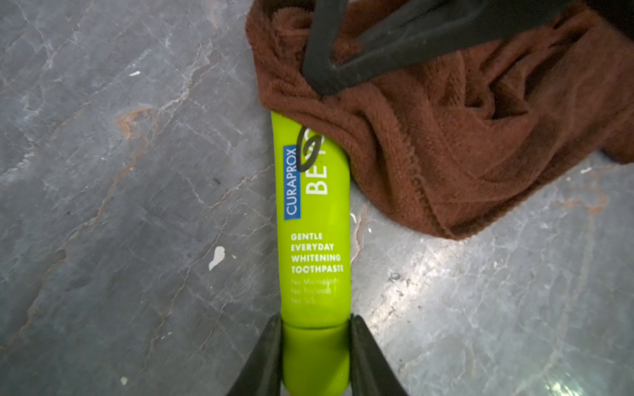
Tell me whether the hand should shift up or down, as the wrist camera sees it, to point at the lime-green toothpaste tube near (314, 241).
up
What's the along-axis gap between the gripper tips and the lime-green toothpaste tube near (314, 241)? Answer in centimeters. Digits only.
1.1
